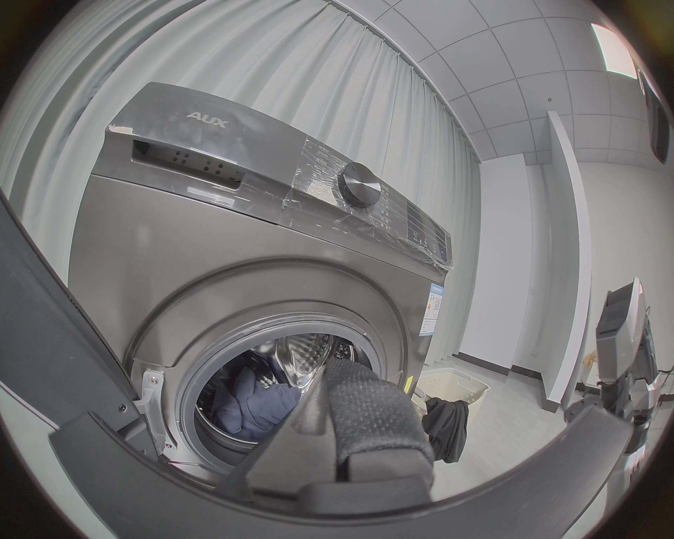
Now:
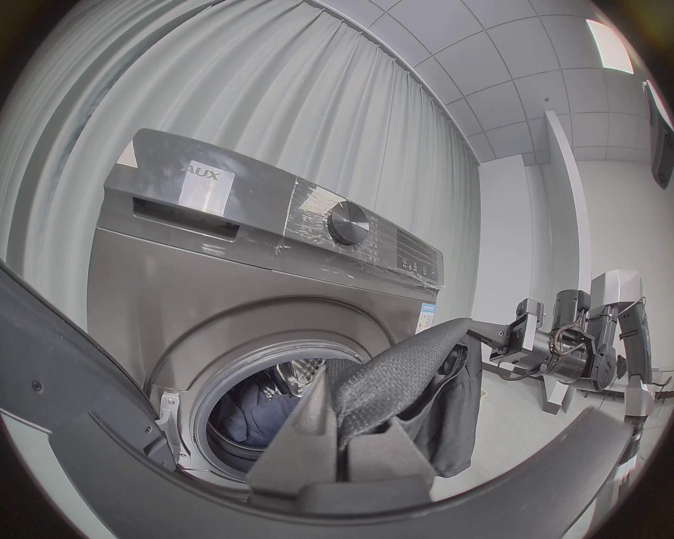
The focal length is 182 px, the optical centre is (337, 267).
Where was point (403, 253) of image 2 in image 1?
[413, 227]
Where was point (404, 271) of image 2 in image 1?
[415, 244]
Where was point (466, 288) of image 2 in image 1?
[465, 284]
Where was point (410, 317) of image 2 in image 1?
[420, 298]
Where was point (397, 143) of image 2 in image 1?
[400, 135]
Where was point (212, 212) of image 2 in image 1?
[217, 156]
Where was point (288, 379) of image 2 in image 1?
[286, 368]
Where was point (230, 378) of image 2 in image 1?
[223, 353]
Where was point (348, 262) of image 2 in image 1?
[359, 226]
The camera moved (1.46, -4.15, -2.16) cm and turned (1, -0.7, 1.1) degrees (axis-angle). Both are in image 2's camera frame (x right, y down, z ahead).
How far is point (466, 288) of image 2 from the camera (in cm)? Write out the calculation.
In image 1: (465, 284)
Lens distortion: too large to triangulate
Depth by eye ≈ 183.3 cm
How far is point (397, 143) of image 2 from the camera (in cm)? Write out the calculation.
In image 1: (400, 135)
Lens distortion: too large to triangulate
Depth by eye ≈ 111.1 cm
